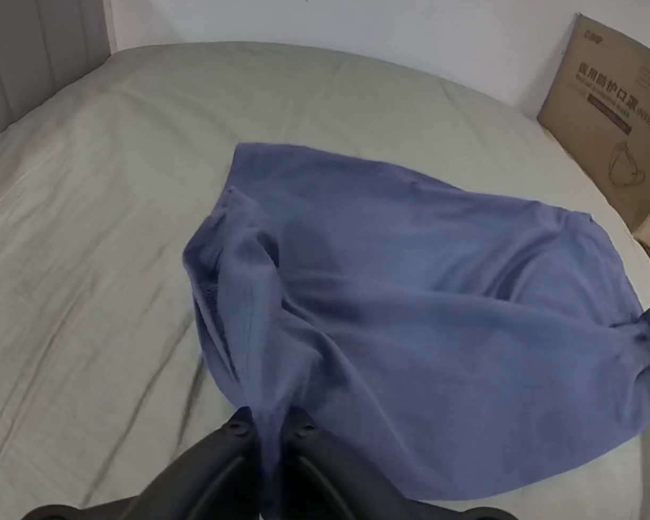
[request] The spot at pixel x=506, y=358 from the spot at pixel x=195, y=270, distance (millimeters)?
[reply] 223 mm
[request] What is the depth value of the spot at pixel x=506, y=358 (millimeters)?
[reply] 191 mm
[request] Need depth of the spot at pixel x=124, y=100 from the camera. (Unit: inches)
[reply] 14.8 in
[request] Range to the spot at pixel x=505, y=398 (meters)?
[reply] 0.175 m
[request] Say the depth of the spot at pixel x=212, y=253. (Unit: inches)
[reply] 7.0 in
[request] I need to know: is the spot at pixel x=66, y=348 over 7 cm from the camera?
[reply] Yep
